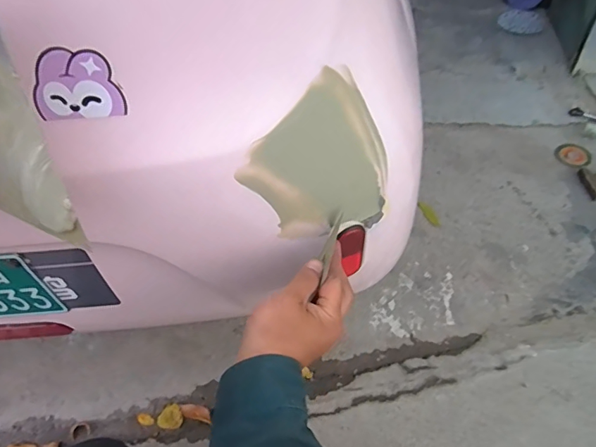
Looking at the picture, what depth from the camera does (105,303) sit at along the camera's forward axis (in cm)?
56.7

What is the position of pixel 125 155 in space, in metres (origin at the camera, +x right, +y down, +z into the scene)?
(-0.136, -0.053, 0.376)

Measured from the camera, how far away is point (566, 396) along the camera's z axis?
32.15 inches

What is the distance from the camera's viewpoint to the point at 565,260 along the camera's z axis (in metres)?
1.020

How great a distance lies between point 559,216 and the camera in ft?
3.587

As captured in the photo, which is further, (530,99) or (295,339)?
(530,99)

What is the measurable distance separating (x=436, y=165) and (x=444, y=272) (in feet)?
1.063

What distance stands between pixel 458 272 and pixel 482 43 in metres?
0.829

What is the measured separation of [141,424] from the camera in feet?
2.792

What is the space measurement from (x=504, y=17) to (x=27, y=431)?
174.0cm

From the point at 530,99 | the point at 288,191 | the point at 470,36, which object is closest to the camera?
the point at 288,191

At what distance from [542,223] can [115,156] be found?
1.031 meters

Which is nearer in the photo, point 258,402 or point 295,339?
point 258,402

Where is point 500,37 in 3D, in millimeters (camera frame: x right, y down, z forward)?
(642, -584, 1452)

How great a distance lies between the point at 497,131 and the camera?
128.0cm

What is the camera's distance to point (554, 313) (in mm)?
943

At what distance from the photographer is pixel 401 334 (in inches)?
36.70

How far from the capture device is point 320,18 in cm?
34.8

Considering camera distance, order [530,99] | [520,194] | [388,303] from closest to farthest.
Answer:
[388,303]
[520,194]
[530,99]

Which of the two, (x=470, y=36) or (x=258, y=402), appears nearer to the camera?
(x=258, y=402)

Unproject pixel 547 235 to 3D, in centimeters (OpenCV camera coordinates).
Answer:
(60.2, 3.0, 106.2)

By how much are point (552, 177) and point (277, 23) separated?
3.515 feet

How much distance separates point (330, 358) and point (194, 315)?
0.358 m
